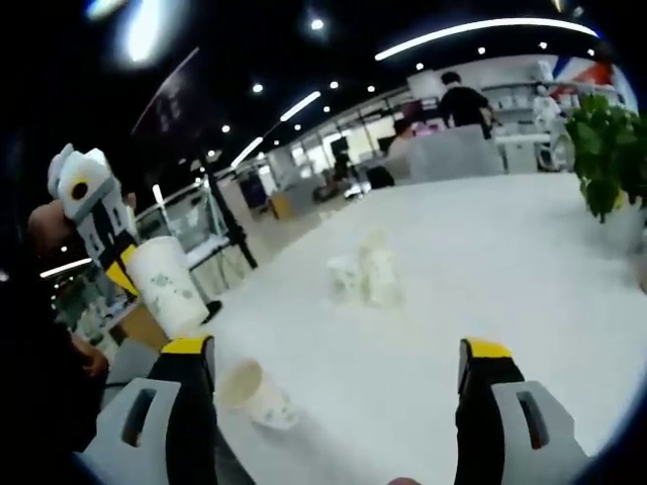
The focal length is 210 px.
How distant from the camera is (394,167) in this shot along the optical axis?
84.30 inches

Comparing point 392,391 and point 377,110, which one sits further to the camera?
point 377,110

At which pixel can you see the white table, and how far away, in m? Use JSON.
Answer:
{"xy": [485, 274], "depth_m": 0.308}

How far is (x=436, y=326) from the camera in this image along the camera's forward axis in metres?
0.27

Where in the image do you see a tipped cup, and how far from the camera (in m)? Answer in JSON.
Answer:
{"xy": [258, 392], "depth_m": 0.161}

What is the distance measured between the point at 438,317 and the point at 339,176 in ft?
16.72

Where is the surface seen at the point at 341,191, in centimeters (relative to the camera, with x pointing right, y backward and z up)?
(16.2, -517.6, 134.9)

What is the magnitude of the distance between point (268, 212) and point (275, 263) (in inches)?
189.50

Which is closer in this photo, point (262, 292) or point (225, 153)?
point (262, 292)

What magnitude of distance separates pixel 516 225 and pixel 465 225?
142mm

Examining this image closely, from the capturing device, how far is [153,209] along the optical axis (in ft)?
12.82

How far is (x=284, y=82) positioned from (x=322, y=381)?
4286 millimetres

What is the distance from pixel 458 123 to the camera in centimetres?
172.1

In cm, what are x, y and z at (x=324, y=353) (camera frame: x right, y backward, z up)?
(-1.6, -30.3, -16.5)

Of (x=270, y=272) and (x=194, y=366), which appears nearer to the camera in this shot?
(x=194, y=366)

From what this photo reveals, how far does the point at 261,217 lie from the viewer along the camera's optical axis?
5232 millimetres

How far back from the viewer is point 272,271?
2.247ft

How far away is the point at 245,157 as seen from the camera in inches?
189.21

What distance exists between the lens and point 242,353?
1.169 ft
